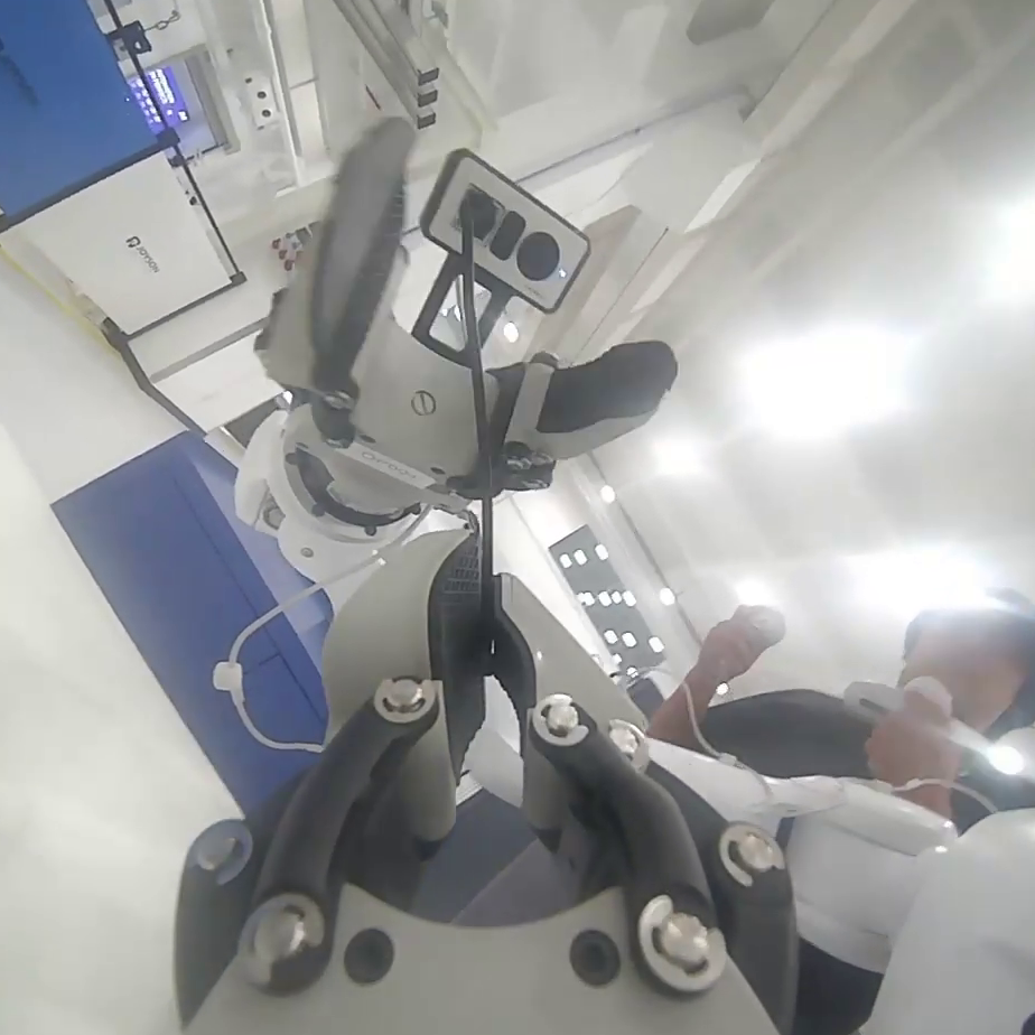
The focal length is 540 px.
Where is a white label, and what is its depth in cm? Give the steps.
Pixel: (367, 456)
Edges: (349, 447), (430, 485)
Size in the image = sqrt((430 - 349)**2 + (485 - 447)**2) = 89 px
Real size ~ 3.1 cm
Depth = focal length * real size / size in the image = 540 * 3.1 / 89 = 18.8 cm
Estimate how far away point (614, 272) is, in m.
5.78
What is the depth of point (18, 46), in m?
2.09
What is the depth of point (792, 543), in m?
5.42
